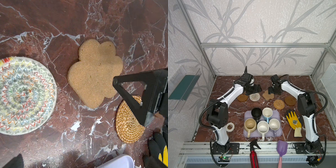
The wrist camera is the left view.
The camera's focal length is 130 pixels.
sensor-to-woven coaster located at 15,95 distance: 190 millimetres
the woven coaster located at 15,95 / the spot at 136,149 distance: 302 millimetres
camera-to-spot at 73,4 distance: 236 millimetres
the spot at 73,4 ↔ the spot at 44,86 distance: 141 millimetres
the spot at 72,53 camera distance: 239 millimetres
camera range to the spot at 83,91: 245 millimetres
